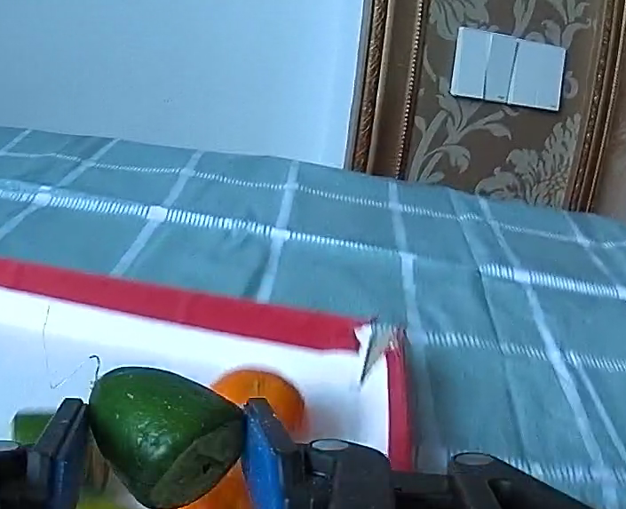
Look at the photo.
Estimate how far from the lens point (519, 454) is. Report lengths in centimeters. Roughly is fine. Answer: 29
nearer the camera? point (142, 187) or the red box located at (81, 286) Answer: red box located at (81, 286)
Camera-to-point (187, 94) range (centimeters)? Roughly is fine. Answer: 84
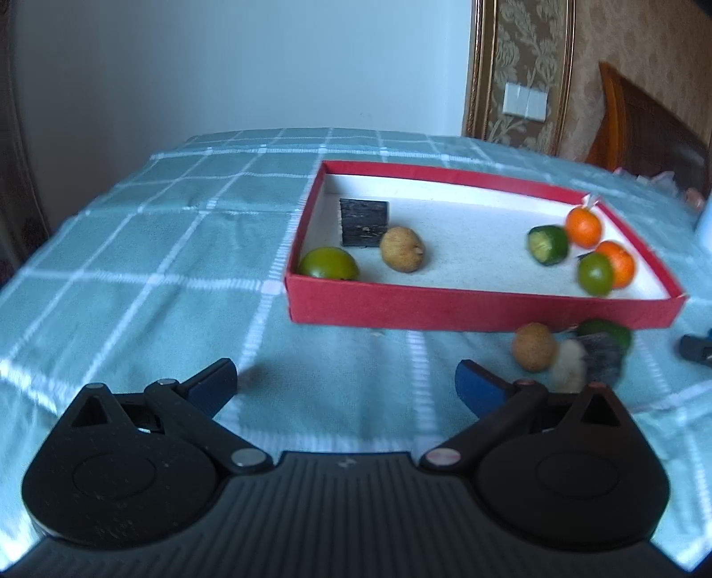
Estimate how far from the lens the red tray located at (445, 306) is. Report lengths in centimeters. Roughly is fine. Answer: 17
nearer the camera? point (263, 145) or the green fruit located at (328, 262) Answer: green fruit located at (328, 262)
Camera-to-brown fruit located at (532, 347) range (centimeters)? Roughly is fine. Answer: 15
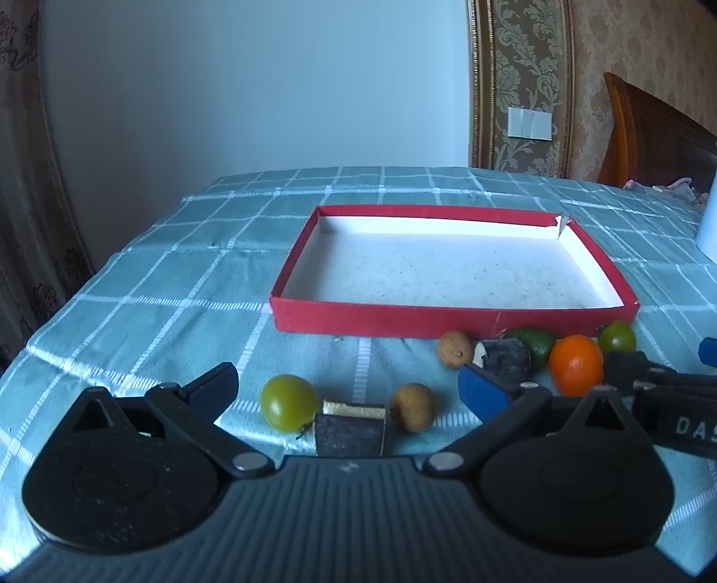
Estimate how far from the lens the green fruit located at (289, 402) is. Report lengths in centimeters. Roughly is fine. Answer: 17
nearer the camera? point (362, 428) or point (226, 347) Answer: point (362, 428)
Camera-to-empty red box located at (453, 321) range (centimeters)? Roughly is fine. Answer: 23
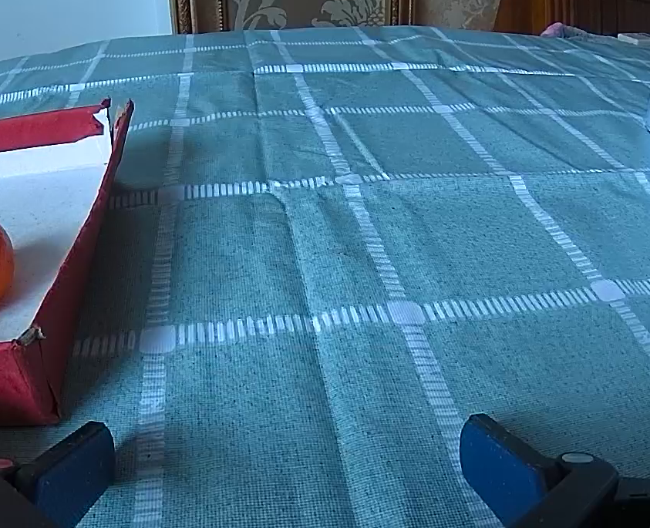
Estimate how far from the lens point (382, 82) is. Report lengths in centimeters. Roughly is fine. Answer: 44
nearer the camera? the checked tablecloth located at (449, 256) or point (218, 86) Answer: checked tablecloth located at (449, 256)
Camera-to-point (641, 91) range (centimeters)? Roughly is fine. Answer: 49
